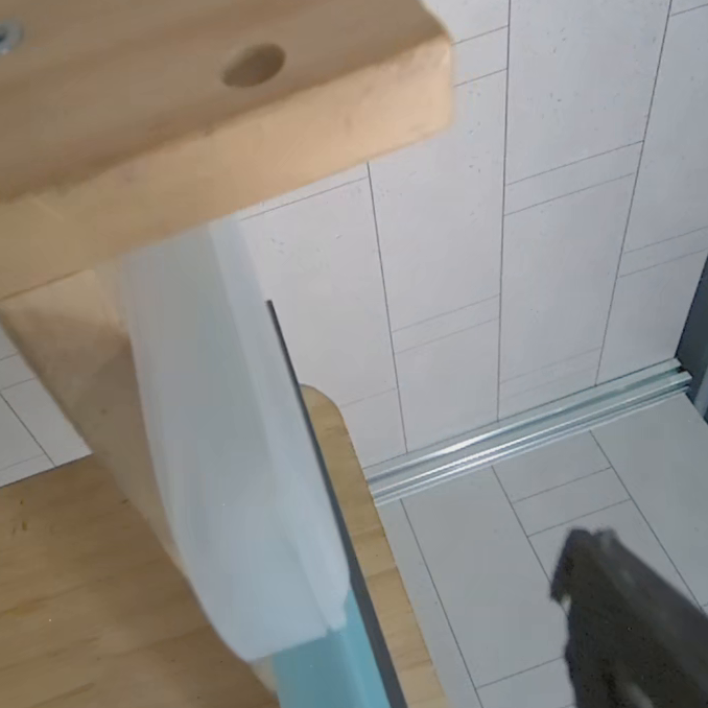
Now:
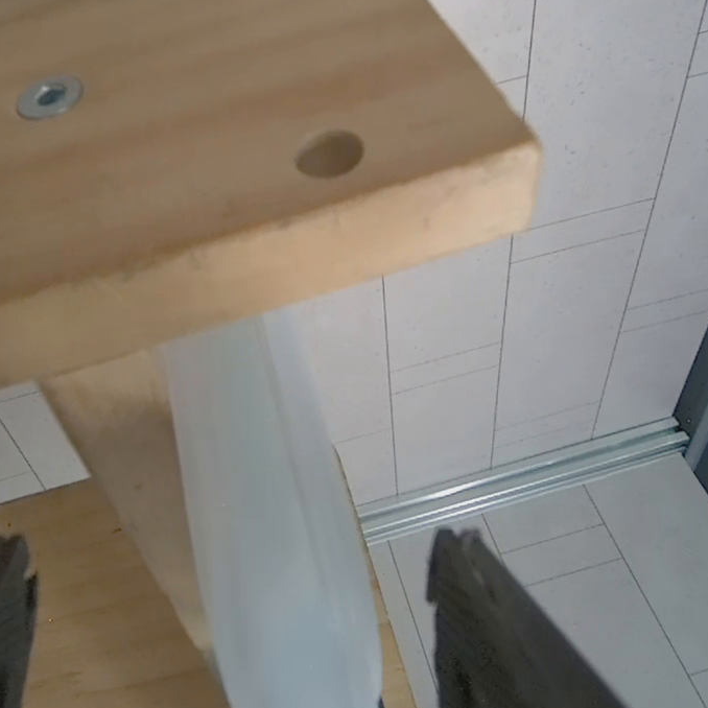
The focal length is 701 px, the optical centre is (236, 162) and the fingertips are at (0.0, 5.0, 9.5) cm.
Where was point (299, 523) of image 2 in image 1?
[256, 435]
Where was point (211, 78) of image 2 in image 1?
[144, 11]
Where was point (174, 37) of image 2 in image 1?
out of view
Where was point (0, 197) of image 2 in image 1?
out of view
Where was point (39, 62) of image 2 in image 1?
out of view
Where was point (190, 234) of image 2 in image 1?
[119, 148]
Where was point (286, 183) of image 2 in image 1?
[211, 95]
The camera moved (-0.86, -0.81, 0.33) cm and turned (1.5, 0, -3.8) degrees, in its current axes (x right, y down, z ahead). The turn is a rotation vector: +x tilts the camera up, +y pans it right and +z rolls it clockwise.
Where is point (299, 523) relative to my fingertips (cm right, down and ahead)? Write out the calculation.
Same point in image 1: (256, 435)
Lens distortion: small
With the camera's turn undone = (256, 435) rotated by (-1.5, 0, 3.8) degrees = (237, 457)
Parallax in y = 457 - 523 = -66 px
Pixels from centre = 457 - 162 = 295 px
Depth = (focal length × move down - pixels from centre × move ahead) / parallax = (701 × (-0.81) - 295 × 0.33) / (-66) = (-567.81 - 97.35) / (-66) = -665.16 / (-66) = 10.1 cm
Right of the camera ≈ 0.9 cm
Down from the camera ≈ 4.9 cm
From the fingertips = (right, down, depth) - fingertips = (0.9, 4.9, 10.1) - (0.0, 5.0, 9.5) = (0.9, -0.1, 0.6) cm
Between the fingers? maybe
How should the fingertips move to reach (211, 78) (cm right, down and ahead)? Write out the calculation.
Same point in image 1: (144, 11)
Lens distortion: small
With the camera's turn undone = (144, 11) rotated by (-1.5, 0, 3.8) degrees = (154, 24)
Parallax in x = 154 - 211 = -57 px
Pixels from centre = 154 - 236 = -82 px
Depth = (focal length × move right - pixels from centre × move ahead) / parallax = (701 × (-0.86) - (-82) × 0.33) / (-57) = (-602.86 - (-27.06)) / (-57) = -575.8 / (-57) = 10.1 cm
Right of the camera = (x - centre x) × depth / focal length = (211 - 236) × 10.1 / 701 = -0.4 cm
Down from the camera = (y - centre y) × depth / focal length = (78 - 162) × 10.1 / 701 = -1.2 cm
From the fingertips = (right, down, depth) - fingertips = (-0.4, -1.2, 10.1) - (0.0, 5.0, 9.5) = (-0.4, -6.2, 0.6) cm
Between the fingers? no
